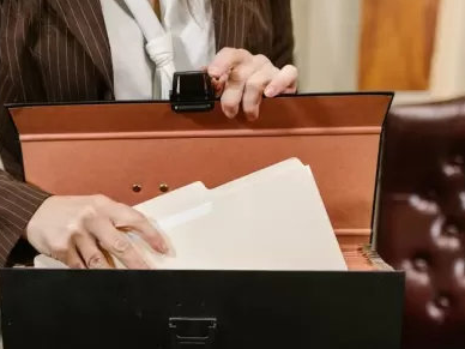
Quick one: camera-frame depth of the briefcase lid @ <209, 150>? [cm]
87.7 cm
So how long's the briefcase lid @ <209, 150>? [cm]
35.5 cm
